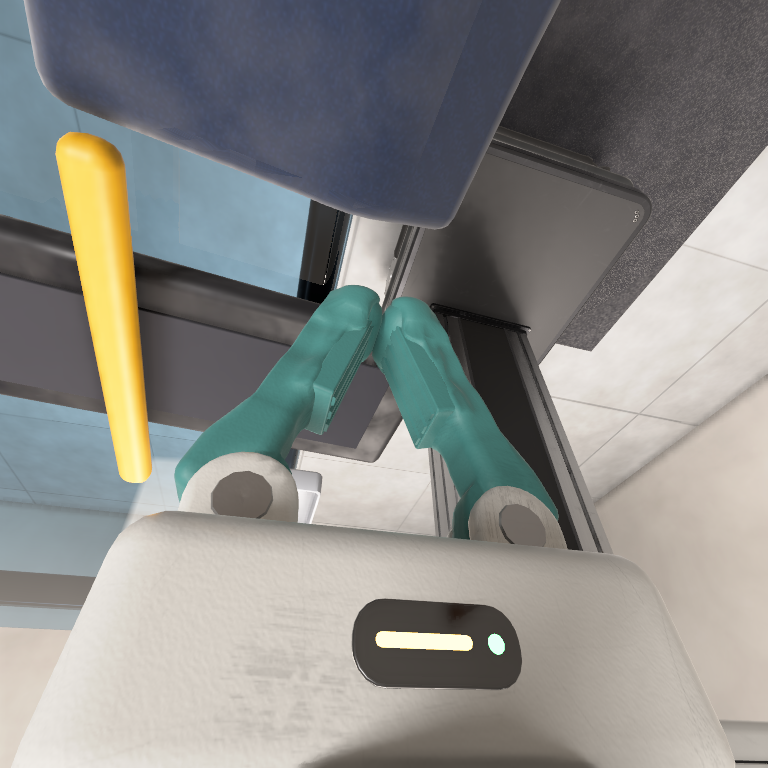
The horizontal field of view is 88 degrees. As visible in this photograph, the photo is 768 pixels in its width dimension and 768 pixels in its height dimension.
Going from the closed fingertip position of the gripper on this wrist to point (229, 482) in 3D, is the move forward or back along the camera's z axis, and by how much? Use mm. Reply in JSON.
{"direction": "back", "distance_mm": 57}

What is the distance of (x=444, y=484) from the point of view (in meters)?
0.618

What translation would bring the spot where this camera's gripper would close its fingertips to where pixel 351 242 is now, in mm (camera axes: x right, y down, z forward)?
(-80, -340, 889)

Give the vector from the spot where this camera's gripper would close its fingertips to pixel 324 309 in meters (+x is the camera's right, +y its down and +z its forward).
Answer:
(-0.013, 0.000, -0.019)

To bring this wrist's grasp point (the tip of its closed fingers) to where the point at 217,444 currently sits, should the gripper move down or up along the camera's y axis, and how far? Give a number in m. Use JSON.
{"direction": "down", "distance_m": 0.030}

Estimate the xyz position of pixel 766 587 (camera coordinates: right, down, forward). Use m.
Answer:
(1.216, 0.647, 1.265)

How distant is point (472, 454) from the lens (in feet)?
0.286

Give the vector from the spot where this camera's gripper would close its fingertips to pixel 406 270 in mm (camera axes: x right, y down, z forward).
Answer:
(47, -208, 677)

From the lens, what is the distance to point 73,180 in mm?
181

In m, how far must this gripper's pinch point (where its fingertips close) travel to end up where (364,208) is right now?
0.121

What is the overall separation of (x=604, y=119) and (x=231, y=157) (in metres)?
0.929

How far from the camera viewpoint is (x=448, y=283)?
32.21 inches

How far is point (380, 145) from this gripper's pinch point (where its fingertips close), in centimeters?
12.0

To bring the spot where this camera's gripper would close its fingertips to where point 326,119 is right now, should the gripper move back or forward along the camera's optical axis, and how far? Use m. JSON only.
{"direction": "forward", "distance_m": 0.063}

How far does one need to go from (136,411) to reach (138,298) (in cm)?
9.3

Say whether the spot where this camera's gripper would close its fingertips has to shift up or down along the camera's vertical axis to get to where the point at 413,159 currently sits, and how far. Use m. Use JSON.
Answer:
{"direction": "up", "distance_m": 0.096}

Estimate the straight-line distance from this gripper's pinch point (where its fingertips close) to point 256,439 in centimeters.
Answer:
6.0

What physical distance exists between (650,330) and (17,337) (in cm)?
144.4

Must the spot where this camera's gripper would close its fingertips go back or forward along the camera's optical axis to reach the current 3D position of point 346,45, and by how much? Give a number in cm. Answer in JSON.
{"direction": "forward", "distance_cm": 4.4}

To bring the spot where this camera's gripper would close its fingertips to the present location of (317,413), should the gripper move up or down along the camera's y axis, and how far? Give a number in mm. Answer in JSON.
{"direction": "down", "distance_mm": 26}
